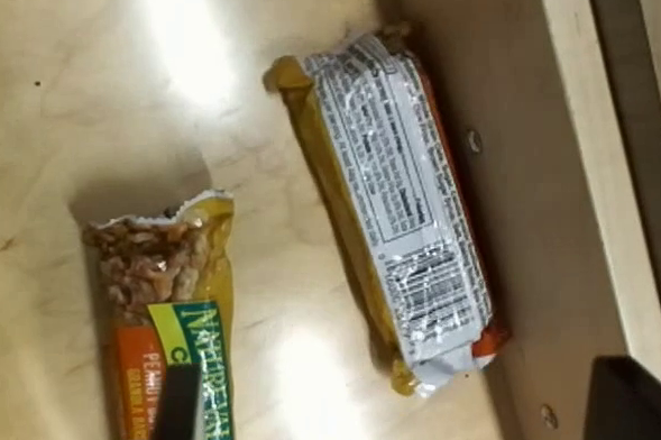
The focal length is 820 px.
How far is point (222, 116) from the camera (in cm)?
28.2
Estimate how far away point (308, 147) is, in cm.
28.2
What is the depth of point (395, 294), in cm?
27.5
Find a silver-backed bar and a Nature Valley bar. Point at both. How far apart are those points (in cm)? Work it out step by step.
Silver-backed bar: pixel (400, 189), depth: about 26.9 cm
Nature Valley bar: pixel (161, 291), depth: about 26.3 cm
Gap in the image plane: about 8.5 cm
Depth gap = 26.9 - 26.3 = 0.6 cm
Distance = sqrt(gap in the image plane^2 + depth gap^2) = sqrt(8.5^2 + 0.6^2) = 8.5 cm
